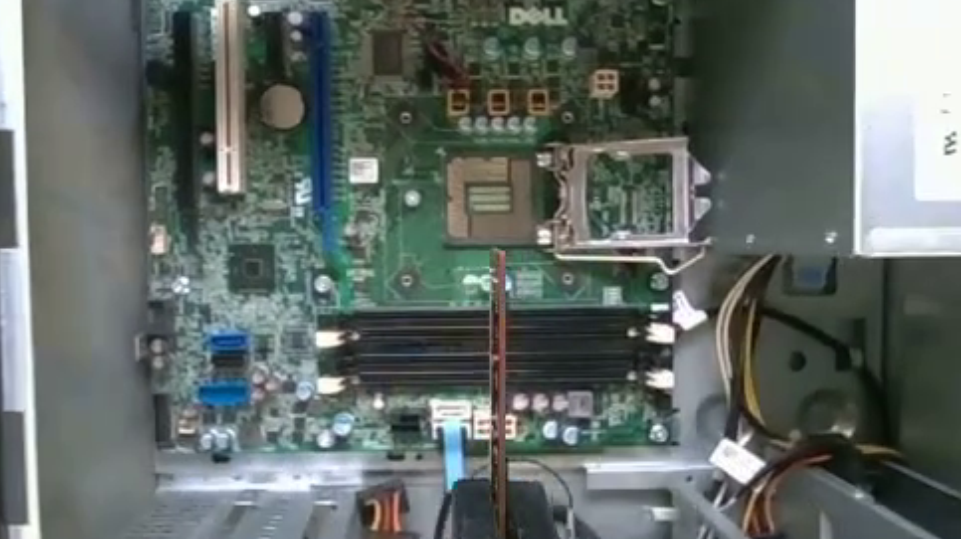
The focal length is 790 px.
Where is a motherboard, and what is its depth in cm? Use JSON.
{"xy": [377, 118], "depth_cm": 36.4}
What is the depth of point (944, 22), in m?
0.224
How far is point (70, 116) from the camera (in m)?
0.295
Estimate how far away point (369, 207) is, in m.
0.366
